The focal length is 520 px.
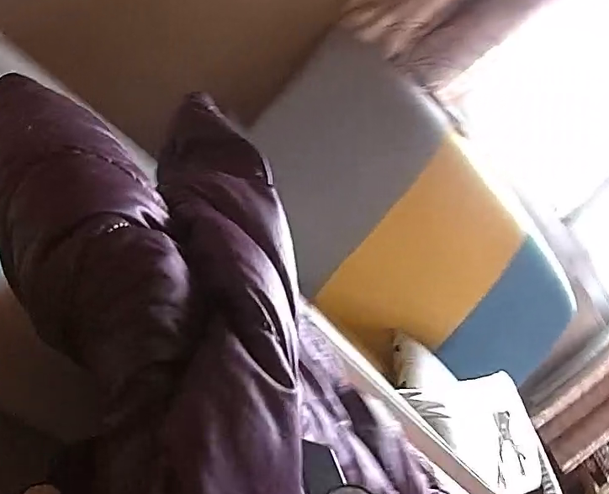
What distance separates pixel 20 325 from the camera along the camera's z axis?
218 mm

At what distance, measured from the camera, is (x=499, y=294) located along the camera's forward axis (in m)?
1.355

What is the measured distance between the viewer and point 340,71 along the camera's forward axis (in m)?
1.133

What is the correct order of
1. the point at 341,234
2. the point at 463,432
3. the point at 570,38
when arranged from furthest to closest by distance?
the point at 570,38
the point at 341,234
the point at 463,432

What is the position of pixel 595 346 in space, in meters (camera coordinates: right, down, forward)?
(1.122, 0.347, 1.715)

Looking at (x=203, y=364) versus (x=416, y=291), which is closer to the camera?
(x=203, y=364)

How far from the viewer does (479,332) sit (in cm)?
136.9

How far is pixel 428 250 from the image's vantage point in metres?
1.259

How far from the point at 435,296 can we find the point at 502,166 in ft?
1.883

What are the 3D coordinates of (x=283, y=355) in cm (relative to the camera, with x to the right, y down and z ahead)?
(-0.4, 2.1, 9.7)

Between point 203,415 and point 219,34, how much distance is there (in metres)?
1.415

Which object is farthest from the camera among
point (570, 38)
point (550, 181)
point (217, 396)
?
point (550, 181)

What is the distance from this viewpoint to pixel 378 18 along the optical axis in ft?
4.027

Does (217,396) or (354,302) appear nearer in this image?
(217,396)

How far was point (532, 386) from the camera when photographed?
180.8 cm

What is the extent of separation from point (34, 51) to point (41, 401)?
4.797 feet

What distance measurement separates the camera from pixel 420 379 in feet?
3.594

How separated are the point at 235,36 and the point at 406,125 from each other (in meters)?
0.536

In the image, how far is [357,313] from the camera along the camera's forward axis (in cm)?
125.4

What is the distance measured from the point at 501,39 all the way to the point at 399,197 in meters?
0.528

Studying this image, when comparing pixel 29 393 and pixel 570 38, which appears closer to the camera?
pixel 29 393

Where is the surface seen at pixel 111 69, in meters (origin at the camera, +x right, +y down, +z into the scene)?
(-0.531, -0.519, 1.347)

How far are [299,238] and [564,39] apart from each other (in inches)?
44.67
